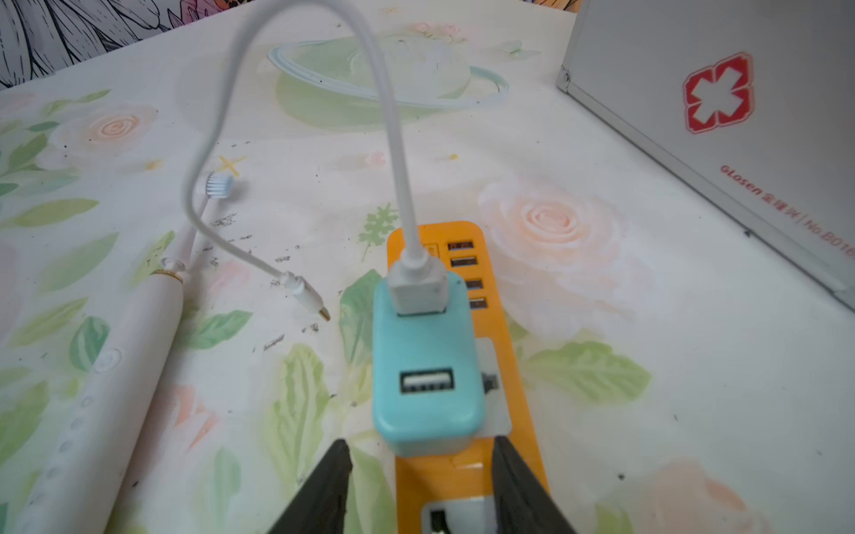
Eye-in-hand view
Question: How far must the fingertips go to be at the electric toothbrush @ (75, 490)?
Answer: 0.135 m

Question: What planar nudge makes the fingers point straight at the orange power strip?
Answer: right by 0.003 m; down by 0.002 m

